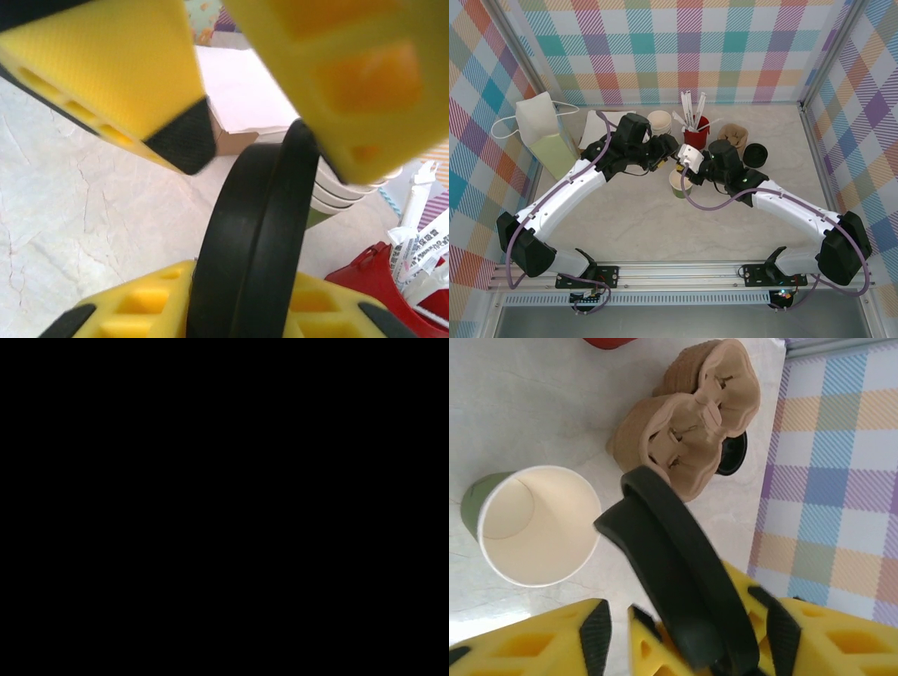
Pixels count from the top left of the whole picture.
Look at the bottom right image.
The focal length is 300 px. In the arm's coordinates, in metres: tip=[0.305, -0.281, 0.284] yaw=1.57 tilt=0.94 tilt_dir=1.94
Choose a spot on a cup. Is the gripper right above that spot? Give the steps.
Cup: at (541, 524)
Where the gripper would land: (689, 613)
Error right in the image: about 0.066 m (measured in the arm's xy plane; from this camera angle, the point appears left of the landing spot)
Error up in the image: about -0.017 m (measured in the arm's xy plane; from this camera angle, the point appears above the landing spot)
Image right, in the arm's axes = (cos(yaw), sin(yaw)) = (cos(1.57), sin(1.57)) = (0.001, 1.000)
Image up, in the arm's axes = (-sin(yaw), cos(yaw)) = (-1.000, 0.001)
Move = error right * image right + error up * image up = 0.066 * (0.001, 1.000) + (-0.017) * (-1.000, 0.001) = (0.017, 0.066) m
Goal = tip + move = (0.305, -0.281) + (0.017, 0.066) = (0.322, -0.215) m
Length of the move = sqrt(0.017^2 + 0.066^2) = 0.068 m
Lined up (within 0.02 m)? 0.068 >= 0.02, so no
